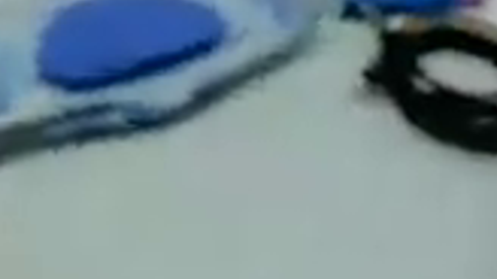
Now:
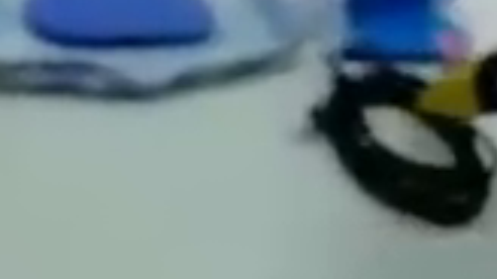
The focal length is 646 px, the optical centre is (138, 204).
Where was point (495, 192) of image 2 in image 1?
out of view
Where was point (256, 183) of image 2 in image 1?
[297, 178]
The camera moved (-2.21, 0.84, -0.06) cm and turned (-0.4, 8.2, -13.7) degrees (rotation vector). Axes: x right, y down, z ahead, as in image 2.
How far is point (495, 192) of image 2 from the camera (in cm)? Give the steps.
In image 1: out of view, so can't triangulate
Depth ≈ 33.8 cm
